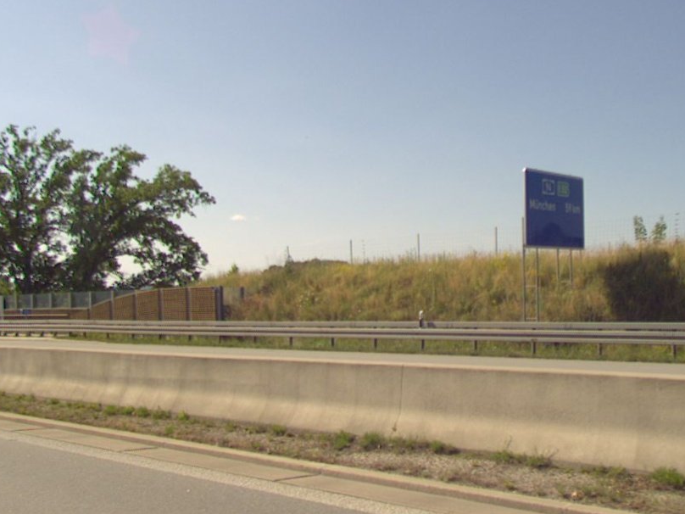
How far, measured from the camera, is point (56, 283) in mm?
77475

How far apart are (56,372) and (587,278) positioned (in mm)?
19440

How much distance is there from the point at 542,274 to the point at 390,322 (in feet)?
19.4

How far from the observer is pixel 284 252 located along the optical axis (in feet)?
132

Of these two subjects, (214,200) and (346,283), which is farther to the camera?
(214,200)

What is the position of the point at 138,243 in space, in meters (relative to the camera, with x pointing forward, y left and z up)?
(76.52, 18.09, 1.06)

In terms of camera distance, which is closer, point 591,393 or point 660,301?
point 591,393

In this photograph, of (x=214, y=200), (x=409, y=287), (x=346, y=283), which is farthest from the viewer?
(x=214, y=200)

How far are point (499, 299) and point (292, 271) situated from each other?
39.8ft

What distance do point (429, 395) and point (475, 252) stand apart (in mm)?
25107

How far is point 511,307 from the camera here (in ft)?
92.5

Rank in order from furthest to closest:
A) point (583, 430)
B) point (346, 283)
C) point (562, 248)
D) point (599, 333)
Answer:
point (346, 283), point (562, 248), point (599, 333), point (583, 430)

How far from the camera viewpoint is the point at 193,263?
232 feet

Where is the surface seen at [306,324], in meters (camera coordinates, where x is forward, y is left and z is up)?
(29.36, 1.22, -2.29)

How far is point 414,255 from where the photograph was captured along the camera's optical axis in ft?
114

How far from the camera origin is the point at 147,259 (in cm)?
7214

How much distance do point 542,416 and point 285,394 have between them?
3.37m

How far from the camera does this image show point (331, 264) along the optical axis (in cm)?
3831

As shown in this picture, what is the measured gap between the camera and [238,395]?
1018cm

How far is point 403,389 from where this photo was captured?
8434 millimetres

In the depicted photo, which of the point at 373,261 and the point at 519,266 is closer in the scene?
the point at 519,266

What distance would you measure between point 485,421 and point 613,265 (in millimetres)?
21404

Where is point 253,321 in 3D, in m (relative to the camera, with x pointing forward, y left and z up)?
(35.60, 3.73, -2.63)
